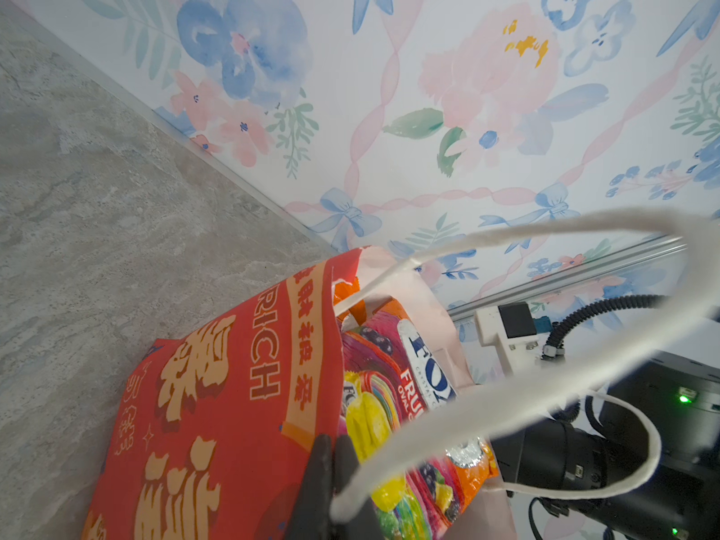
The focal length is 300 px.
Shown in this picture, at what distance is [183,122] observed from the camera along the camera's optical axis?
421mm

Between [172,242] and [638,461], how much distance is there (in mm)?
461

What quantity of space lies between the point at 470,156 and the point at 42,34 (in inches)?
22.62

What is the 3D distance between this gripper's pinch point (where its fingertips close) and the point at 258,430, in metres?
0.037

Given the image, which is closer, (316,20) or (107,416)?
(107,416)

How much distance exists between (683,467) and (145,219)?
1.645 ft

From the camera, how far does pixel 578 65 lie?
17.01 inches

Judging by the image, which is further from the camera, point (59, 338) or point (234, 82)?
point (234, 82)

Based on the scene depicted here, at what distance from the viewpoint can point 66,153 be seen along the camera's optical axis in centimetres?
28.2

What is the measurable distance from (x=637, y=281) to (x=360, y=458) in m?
0.875

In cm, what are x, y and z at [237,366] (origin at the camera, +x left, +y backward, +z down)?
(5.7, -13.5, 4.2)

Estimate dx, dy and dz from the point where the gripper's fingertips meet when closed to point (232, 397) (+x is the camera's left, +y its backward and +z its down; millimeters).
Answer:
(49, -37, 0)

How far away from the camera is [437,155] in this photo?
0.518 m

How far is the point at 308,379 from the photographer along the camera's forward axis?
0.106m

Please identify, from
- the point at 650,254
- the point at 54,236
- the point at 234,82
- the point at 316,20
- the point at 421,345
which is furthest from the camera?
the point at 650,254

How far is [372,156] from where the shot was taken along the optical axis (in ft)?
1.660

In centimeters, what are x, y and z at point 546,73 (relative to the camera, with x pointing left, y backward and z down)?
(-25.0, -43.6, -24.8)

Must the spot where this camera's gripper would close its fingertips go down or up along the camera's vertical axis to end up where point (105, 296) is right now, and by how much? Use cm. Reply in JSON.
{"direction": "up", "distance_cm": 3.0}

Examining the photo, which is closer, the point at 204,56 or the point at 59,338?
the point at 59,338

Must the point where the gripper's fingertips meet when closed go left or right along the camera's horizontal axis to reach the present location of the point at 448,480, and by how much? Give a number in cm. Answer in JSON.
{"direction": "right", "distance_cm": 6.2}

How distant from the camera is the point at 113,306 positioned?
269 millimetres

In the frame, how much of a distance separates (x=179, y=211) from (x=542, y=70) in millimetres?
509

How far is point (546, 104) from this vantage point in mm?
471

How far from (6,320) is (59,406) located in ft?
0.240

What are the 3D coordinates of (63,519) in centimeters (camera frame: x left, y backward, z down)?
(21.5, -19.6, 16.9)

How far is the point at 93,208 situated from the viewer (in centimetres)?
28.4

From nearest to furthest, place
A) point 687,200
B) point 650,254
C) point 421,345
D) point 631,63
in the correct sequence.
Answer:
point 421,345 < point 631,63 < point 687,200 < point 650,254
